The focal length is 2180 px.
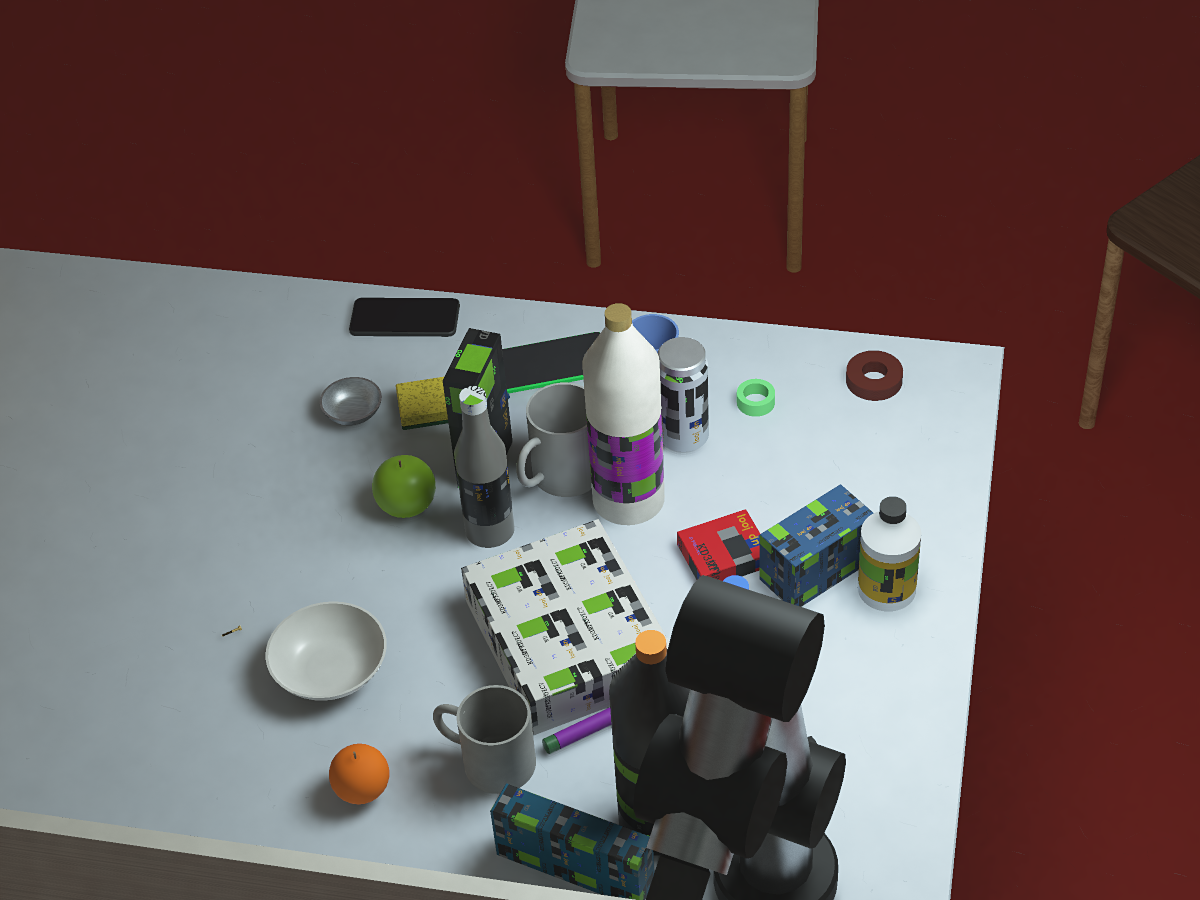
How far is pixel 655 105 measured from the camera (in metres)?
4.480

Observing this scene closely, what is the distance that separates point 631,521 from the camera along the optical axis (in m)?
2.626

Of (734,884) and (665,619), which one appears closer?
(734,884)

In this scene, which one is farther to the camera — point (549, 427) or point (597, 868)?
point (549, 427)

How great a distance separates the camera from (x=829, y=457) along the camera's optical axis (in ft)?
8.827

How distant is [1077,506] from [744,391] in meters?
1.135

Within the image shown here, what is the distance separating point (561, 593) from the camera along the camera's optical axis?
2484 mm

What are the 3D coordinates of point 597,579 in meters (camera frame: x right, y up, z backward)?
(-0.003, -0.148, -2.496)

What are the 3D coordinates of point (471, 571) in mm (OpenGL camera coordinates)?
(-148, -140, -2513)

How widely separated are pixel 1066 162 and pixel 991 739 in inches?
55.26

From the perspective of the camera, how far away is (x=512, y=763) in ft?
7.687

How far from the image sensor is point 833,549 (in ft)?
8.202

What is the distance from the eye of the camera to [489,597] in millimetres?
2485

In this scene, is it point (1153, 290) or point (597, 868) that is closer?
point (597, 868)

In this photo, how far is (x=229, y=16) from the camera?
4762mm

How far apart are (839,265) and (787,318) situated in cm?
17.5

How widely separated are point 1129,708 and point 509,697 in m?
1.391
